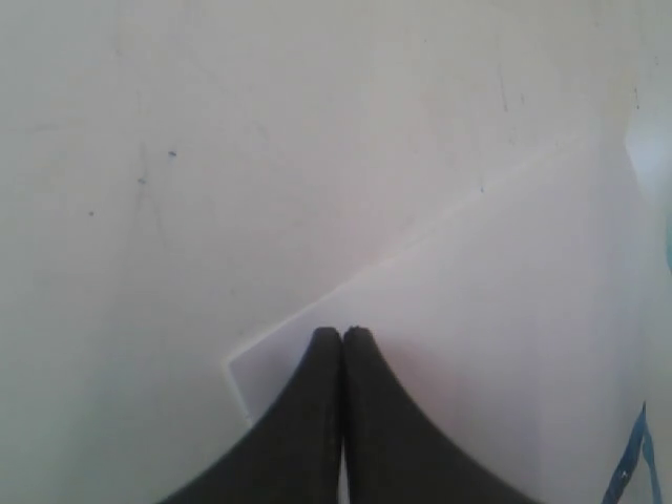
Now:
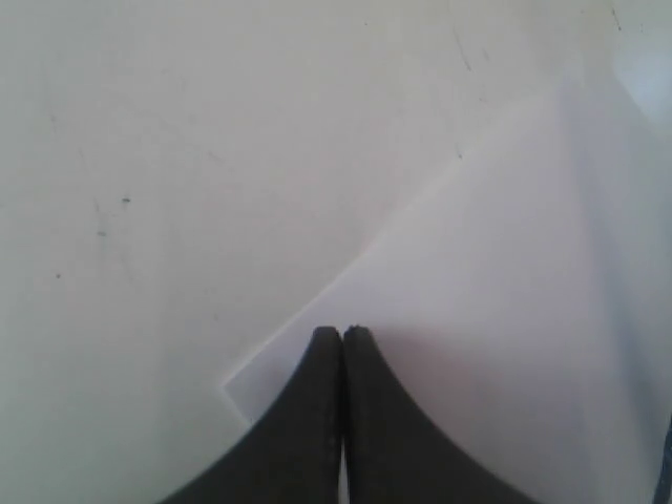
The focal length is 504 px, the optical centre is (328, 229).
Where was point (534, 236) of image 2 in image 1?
[530, 281]
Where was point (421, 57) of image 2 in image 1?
[466, 85]
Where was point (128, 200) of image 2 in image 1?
[174, 154]
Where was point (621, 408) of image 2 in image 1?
[572, 460]
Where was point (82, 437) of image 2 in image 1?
[80, 384]
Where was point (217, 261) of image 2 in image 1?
[245, 236]
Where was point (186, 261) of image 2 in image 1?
[215, 229]
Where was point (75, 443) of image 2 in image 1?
[71, 389]
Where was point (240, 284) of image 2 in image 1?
[262, 263]
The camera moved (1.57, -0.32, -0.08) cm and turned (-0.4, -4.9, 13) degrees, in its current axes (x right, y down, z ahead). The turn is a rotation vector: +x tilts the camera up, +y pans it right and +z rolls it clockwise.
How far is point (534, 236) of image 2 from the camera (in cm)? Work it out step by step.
In image 1: (530, 281)
Lens distortion: small
Corrected for the turn = (530, 281) rotated by (0.4, 4.9, -13) degrees = (588, 226)
Shift in x = 588 − 534 = 54 px
Pixels from centre = 588 − 328 = 260 px
Depth = (focal length × move right − pixels from centre × move ahead) ÷ shift = (504 × 1.57 − 260 × (-0.08)) ÷ 54 = (791.28 − (-20.8)) ÷ 54 = 812.08 ÷ 54 = 15.0 cm
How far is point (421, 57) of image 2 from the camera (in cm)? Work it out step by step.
In image 1: (466, 85)
Lens distortion: small
Corrected for the turn = (466, 85) rotated by (0.4, 4.9, -13) degrees = (476, 45)
Shift in x = 476 − 421 = 55 px
Pixels from centre = 476 − 328 = 148 px
Depth = (focal length × move right − pixels from centre × move ahead) ÷ shift = (504 × 1.57 − 148 × (-0.08)) ÷ 55 = (791.28 − (-11.84)) ÷ 55 = 803.12 ÷ 55 = 14.6 cm
